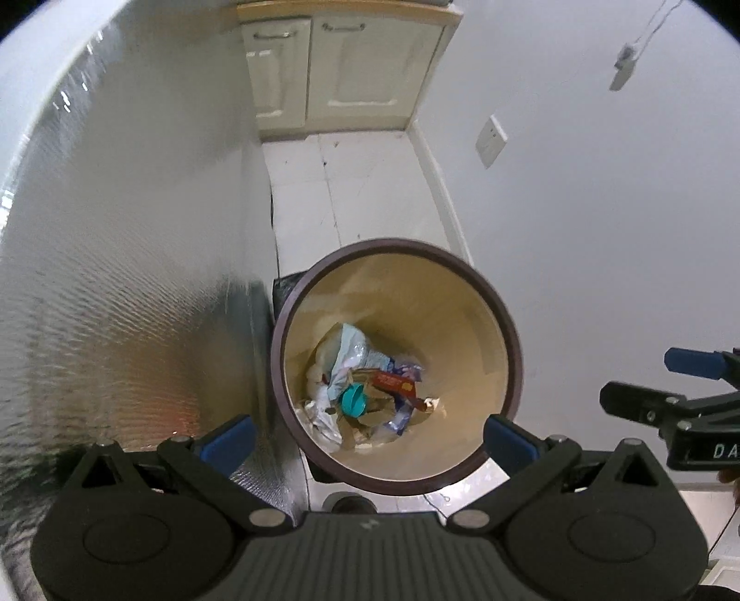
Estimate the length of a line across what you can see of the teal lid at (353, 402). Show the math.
True size: about 5.0 cm
Edge pixels: (353, 383), (353, 417)
Size in the image = 417 - 383 = 34 px
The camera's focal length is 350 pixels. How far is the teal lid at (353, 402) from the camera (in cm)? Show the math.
Distance from the camera = focal length * true size / size in the image = 350 * 5.0 / 34 = 51.5 cm
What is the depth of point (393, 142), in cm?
100.3
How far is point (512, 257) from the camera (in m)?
0.694
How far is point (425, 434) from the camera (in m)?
0.465
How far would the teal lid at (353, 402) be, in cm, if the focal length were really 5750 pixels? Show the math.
Distance from the camera = focal length * true size / size in the image = 5750 * 5.0 / 34 = 845.6 cm
